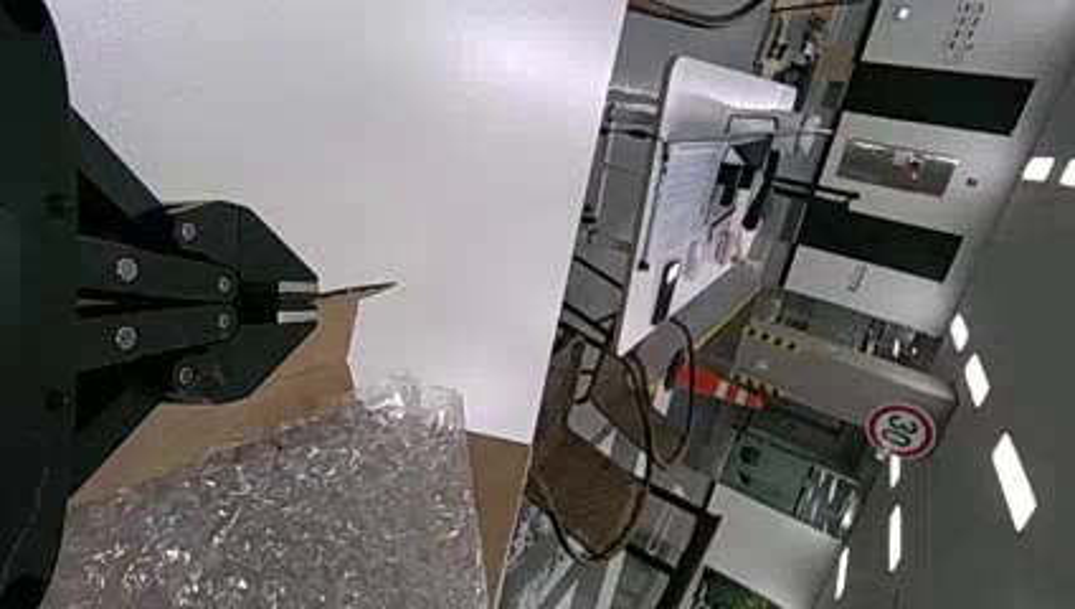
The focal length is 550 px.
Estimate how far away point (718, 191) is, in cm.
133.3
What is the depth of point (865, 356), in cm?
747.3
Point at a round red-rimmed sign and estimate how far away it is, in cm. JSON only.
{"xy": [901, 427], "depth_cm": 420.3}
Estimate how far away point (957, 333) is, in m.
7.808
